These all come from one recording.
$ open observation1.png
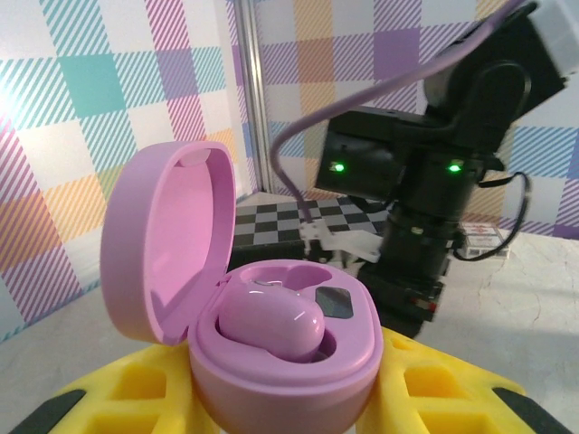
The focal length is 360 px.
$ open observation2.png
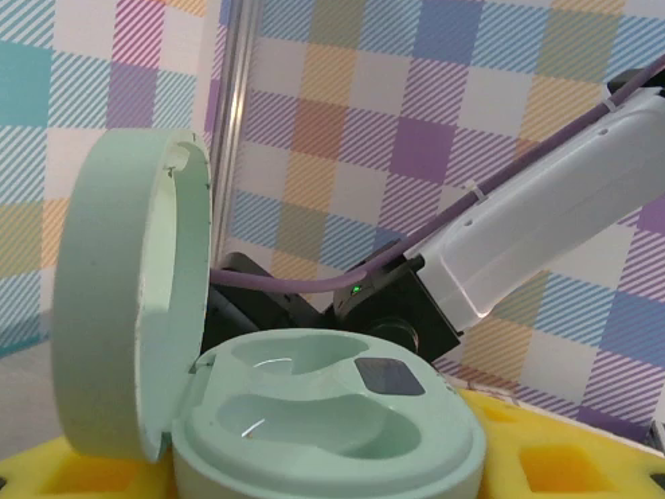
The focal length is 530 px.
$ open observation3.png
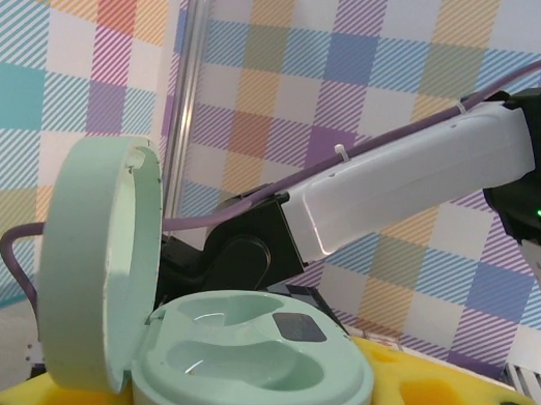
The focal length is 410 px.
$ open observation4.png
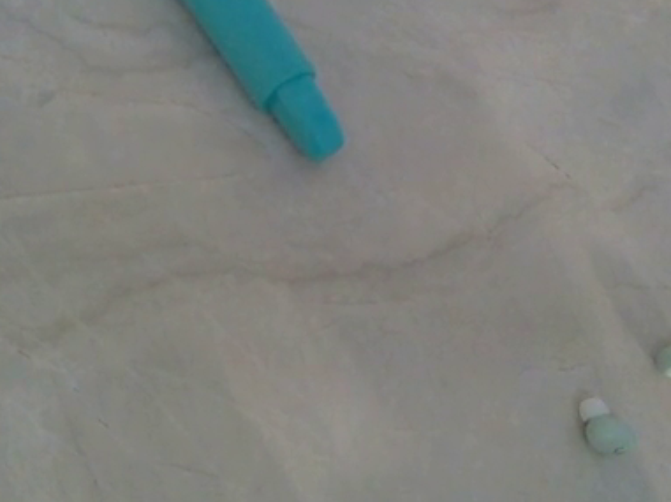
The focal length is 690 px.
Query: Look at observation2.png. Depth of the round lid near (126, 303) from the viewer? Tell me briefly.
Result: The depth is 0.054 m.
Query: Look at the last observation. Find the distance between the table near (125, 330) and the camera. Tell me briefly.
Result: Approximately 0.271 m.
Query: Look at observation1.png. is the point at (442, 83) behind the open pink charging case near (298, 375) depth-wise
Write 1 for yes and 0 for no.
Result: 1
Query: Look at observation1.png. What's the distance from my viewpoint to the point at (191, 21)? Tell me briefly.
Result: Looks like 0.697 m.
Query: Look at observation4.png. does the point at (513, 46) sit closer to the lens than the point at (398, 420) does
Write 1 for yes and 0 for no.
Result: 0
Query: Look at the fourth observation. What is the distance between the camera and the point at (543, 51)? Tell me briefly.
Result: It's about 0.414 m away.
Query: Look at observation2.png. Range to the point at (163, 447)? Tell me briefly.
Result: Looks like 0.067 m.
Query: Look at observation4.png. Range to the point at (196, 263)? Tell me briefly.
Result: I'd estimate 0.291 m.
